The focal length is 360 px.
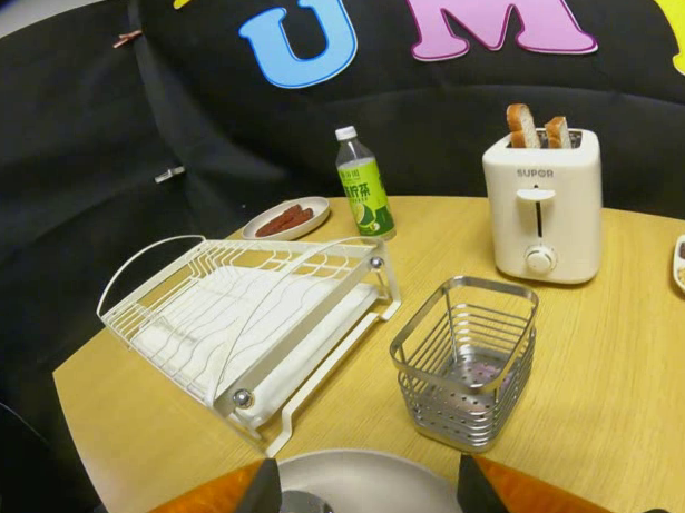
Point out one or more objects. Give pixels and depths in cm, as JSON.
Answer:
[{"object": "SUPOR toaster", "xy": [542, 205], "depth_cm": 30.5}, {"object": "wooden table", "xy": [651, 407], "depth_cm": 17.2}]

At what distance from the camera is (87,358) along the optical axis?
1.783ft

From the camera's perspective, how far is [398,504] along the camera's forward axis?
181 millimetres

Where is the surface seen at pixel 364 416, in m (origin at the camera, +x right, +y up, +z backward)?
(0.017, -0.147, -0.266)

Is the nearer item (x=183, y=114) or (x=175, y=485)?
(x=175, y=485)

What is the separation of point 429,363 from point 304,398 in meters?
0.116

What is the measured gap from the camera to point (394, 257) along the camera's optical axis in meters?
0.503

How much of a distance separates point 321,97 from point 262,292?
53.6 cm

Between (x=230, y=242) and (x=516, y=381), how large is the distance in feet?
1.540

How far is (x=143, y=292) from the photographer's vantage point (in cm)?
55.1

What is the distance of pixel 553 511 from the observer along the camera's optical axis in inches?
2.65

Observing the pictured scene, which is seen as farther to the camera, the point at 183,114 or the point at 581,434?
the point at 183,114

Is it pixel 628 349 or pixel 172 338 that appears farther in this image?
pixel 172 338

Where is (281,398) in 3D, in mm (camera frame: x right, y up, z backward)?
(-56, -141, -293)

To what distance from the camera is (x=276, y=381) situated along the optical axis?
31.6 centimetres

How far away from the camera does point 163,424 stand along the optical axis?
1.086ft

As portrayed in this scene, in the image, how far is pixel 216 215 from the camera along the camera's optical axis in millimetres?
1130

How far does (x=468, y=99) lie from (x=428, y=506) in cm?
68.8
